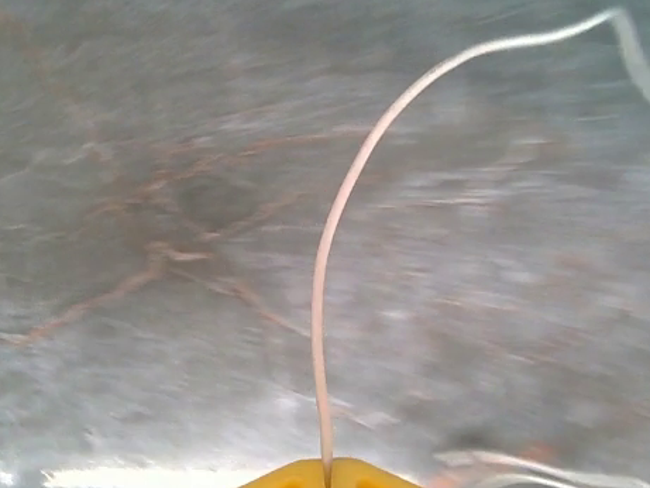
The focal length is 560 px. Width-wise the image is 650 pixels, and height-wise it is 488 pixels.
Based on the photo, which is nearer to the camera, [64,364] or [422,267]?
[64,364]

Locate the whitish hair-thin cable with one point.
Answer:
[319,296]

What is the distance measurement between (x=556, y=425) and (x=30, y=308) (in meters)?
0.157

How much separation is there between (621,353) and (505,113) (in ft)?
0.283

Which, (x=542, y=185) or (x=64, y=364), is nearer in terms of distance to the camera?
(x=64, y=364)

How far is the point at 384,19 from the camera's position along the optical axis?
0.484 ft

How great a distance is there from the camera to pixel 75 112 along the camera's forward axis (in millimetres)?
132

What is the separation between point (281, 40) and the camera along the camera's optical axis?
14.2cm

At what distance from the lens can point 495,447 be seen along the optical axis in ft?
0.552

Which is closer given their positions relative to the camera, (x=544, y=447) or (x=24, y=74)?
(x=24, y=74)

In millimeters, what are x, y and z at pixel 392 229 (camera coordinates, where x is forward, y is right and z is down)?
(153, 19, -4)

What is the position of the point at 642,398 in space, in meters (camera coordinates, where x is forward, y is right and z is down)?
(0.180, 0.105, 0.051)

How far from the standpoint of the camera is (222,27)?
0.453 feet

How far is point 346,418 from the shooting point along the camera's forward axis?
6.11 inches

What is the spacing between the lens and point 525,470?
0.564 feet

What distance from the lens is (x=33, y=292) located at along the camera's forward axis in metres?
0.133

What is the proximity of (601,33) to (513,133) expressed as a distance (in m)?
0.039

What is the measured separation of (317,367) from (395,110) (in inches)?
2.85
